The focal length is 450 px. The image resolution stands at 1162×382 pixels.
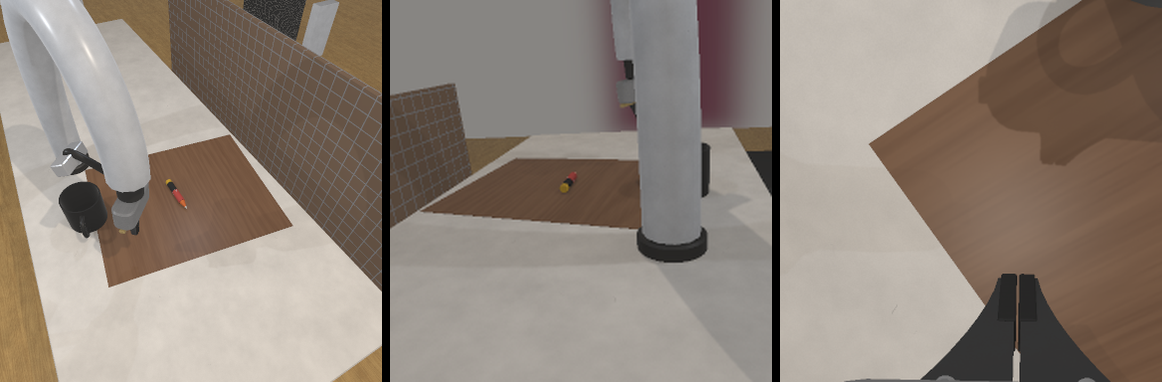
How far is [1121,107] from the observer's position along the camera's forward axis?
8.75 inches

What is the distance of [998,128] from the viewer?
23.9 centimetres

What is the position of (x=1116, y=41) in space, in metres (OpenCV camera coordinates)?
(0.070, -0.072, 0.213)

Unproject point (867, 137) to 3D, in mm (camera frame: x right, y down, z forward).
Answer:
(-56, -29, 256)

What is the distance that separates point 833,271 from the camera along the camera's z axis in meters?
0.289

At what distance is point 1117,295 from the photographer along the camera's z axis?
10.05 inches

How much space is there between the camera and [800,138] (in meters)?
0.265

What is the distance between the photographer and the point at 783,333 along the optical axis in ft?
1.027

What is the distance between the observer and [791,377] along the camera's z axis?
32.4 cm

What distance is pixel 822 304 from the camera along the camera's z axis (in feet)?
0.981

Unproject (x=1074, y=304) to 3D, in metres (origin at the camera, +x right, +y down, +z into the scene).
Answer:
(0.062, 0.068, 0.263)

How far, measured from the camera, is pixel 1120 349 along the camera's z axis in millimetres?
266
